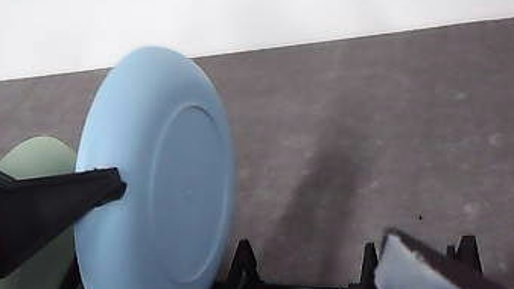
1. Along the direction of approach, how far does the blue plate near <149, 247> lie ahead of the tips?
About 23.0cm.
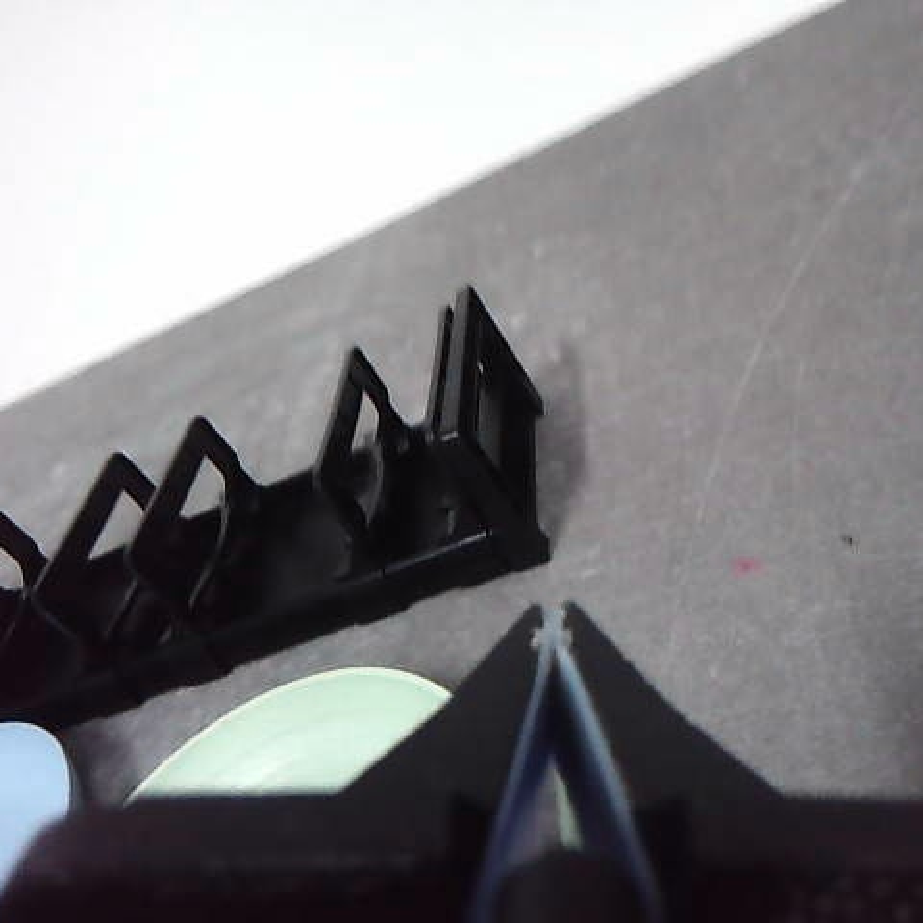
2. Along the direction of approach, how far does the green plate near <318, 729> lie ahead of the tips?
About 15.5cm.
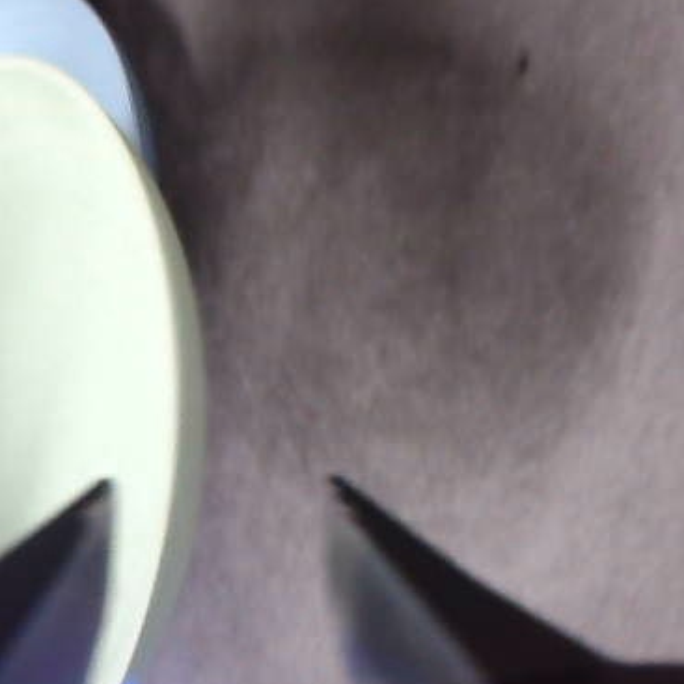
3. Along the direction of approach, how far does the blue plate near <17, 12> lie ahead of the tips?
About 28.0cm.
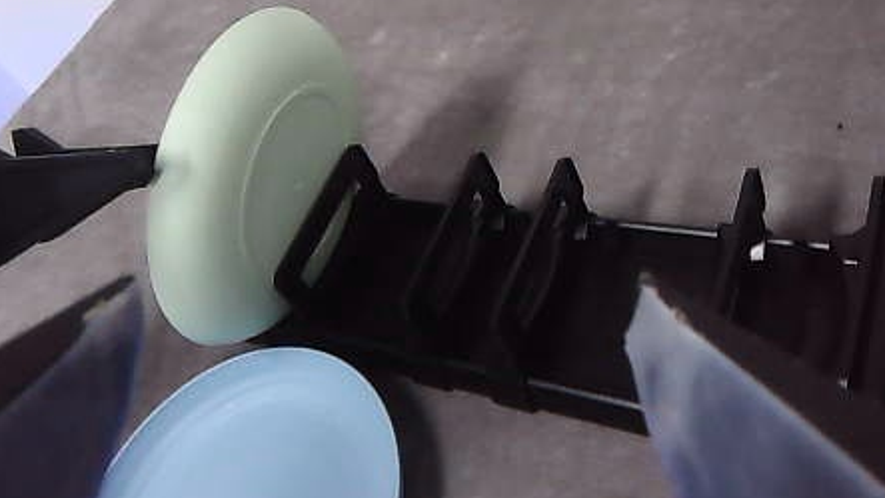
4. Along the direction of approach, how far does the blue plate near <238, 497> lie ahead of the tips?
About 28.1cm.
